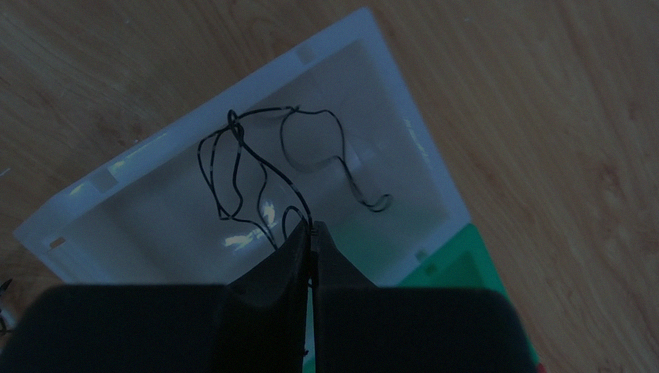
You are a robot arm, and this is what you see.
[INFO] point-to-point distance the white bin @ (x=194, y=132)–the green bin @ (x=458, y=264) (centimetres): 14.7
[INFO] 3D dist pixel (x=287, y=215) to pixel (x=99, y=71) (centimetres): 13.3
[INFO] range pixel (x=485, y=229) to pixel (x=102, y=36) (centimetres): 30.3
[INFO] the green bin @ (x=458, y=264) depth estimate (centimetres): 18.0
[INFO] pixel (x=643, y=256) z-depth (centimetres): 37.7
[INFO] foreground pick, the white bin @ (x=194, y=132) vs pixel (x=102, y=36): white bin @ (x=194, y=132)
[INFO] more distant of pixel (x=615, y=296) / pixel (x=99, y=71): pixel (x=615, y=296)
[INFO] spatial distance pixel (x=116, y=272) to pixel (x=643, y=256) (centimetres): 51.2
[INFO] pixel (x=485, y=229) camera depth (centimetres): 28.8
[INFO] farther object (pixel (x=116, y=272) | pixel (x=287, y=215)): pixel (x=287, y=215)
